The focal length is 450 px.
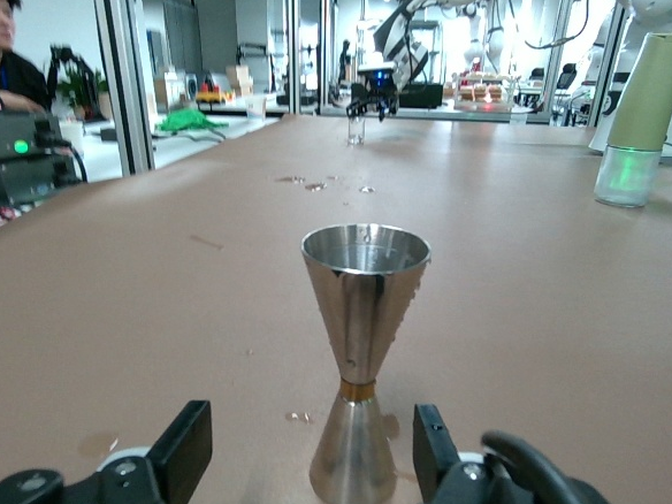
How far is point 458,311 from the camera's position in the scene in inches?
14.14

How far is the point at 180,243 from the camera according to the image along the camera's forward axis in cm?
48.8

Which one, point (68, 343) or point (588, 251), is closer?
point (68, 343)

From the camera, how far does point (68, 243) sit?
1.576 ft

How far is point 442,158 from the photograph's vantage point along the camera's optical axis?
1.005 metres

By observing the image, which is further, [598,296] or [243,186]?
[243,186]

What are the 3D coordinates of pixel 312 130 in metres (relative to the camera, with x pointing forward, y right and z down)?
(1.419, -0.075, -0.383)

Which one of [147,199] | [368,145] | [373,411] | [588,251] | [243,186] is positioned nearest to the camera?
[373,411]

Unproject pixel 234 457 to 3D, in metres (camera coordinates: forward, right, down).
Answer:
(0.217, -0.050, 0.102)

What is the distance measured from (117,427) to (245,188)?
52.4cm

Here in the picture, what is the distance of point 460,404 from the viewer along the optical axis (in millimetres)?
256

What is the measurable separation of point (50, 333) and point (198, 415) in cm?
23.2

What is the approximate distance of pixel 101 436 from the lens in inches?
8.95

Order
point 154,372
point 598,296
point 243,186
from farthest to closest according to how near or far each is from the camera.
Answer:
point 243,186
point 598,296
point 154,372

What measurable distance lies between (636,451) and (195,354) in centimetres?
26.2

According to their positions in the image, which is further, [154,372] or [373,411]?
[154,372]

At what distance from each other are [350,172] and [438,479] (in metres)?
0.767

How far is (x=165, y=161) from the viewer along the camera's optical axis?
3.138 ft

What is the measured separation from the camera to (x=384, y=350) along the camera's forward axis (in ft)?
0.558

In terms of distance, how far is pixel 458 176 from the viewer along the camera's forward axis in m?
0.839

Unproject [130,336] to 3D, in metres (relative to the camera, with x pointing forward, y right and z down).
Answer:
(0.316, -0.146, 0.060)

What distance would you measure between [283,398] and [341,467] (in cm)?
6.9
